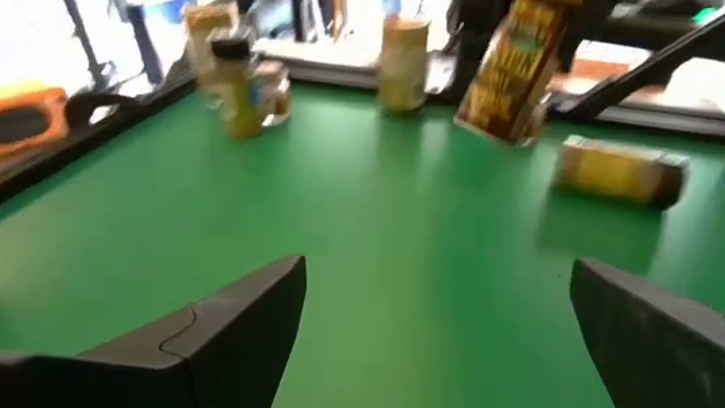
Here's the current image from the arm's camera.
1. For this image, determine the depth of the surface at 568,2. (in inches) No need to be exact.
Approx. 10 in.
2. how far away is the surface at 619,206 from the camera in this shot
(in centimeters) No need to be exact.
Approx. 38 cm.
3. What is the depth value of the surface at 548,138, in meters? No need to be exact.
Approx. 0.48 m.
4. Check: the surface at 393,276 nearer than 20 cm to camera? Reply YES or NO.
NO.
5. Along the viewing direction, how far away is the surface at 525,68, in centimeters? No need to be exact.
Approx. 27 cm.
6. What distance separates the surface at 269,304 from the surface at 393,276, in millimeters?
Approx. 231 mm.
